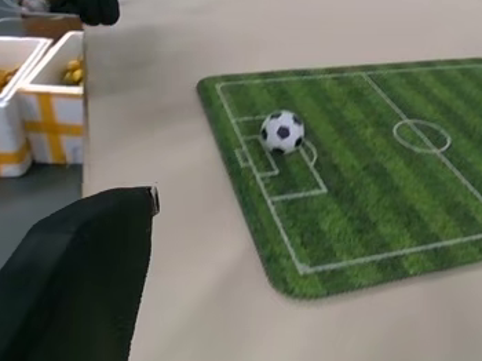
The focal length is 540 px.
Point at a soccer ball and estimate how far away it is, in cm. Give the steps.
Pixel: (283, 130)
Endpoints: (260, 132), (303, 132)
Apparent span = 303 - 260 = 43 px
Actual span ≈ 2.2 cm
Depth = focal length × actual span / apparent span = 540 × 2.2 / 43 = 27.6 cm
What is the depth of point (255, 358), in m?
0.18
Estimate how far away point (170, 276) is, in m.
0.21
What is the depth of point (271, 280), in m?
0.21
